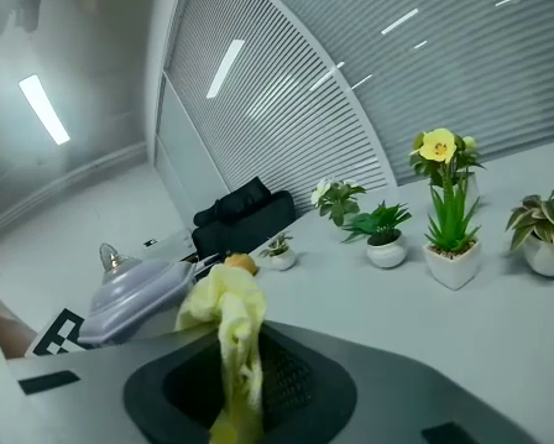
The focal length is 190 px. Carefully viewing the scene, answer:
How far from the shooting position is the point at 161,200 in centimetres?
317.6

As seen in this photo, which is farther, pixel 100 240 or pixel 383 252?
pixel 100 240

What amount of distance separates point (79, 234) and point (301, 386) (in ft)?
12.955

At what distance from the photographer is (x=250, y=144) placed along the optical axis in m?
1.076

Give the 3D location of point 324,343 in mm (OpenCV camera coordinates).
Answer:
(22, 52, 73)

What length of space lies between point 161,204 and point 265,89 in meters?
3.221

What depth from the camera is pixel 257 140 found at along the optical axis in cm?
102.1

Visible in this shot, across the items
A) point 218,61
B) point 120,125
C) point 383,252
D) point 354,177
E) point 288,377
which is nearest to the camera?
point 288,377

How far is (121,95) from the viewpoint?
5.822ft

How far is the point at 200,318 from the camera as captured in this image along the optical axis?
0.093 metres

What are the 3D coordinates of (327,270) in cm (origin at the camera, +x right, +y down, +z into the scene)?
(9.9, 9.3, 35.9)

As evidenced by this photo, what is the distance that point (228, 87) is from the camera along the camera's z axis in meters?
0.956

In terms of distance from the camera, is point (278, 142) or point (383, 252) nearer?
point (383, 252)

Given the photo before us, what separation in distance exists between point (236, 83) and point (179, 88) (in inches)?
32.74

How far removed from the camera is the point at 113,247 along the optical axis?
2333 millimetres

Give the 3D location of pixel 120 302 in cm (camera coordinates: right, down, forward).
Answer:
(-6.9, 3.7, 6.2)

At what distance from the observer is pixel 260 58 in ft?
2.394

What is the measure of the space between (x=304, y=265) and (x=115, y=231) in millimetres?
3594

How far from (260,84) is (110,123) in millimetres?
2879

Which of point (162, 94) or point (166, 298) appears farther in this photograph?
point (162, 94)

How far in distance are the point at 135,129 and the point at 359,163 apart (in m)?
3.552

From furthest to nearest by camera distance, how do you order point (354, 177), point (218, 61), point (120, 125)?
point (120, 125)
point (218, 61)
point (354, 177)

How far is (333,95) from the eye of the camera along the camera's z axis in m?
0.638
